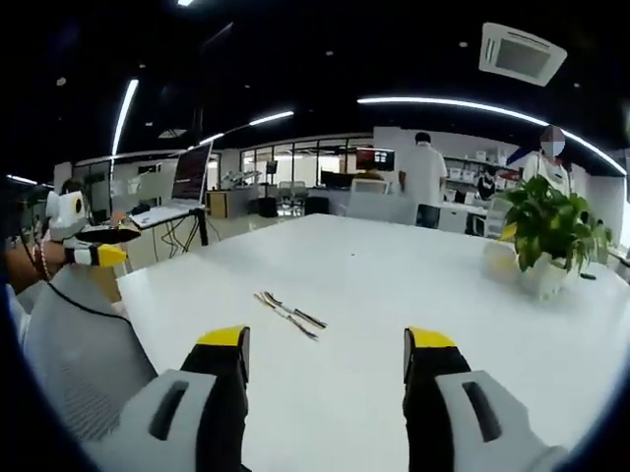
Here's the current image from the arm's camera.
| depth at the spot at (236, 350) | 7.7 cm. |
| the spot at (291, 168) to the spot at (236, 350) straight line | 641.2 cm. |
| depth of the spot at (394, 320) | 33.7 cm. |
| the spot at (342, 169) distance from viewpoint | 595.4 cm. |
